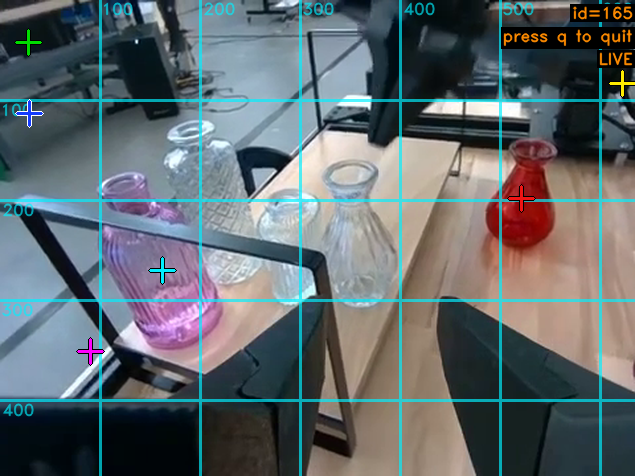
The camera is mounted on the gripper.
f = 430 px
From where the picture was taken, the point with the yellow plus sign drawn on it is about 0.49m away.
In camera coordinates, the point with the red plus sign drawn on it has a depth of 0.41m.
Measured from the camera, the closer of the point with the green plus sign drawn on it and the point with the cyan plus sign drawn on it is the point with the cyan plus sign drawn on it.
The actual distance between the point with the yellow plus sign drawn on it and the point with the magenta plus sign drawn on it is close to 1.69m.
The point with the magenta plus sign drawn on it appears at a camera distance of 1.56m.
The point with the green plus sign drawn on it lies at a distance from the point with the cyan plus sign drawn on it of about 3.72m.
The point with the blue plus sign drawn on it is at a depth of 3.51m.
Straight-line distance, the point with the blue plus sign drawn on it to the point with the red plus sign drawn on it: 4.06m.
